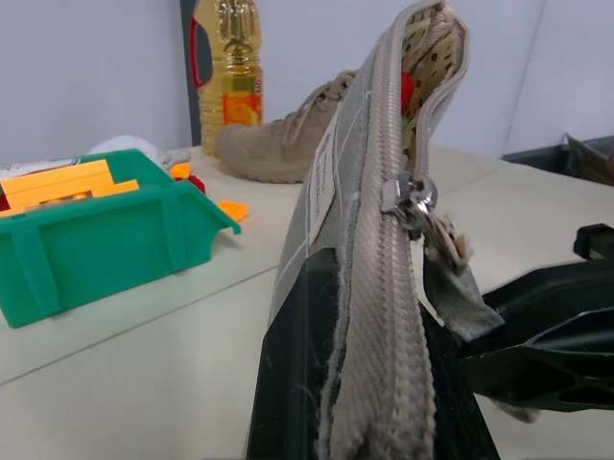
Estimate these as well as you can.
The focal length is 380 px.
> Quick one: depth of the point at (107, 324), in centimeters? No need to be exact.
25 cm.
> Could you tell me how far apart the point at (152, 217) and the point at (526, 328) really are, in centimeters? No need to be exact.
25 cm.
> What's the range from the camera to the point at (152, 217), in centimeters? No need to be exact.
27 cm.
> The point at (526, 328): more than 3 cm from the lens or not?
Yes.
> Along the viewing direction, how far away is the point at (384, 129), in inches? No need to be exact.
3 in.
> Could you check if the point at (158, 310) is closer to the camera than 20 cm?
No.
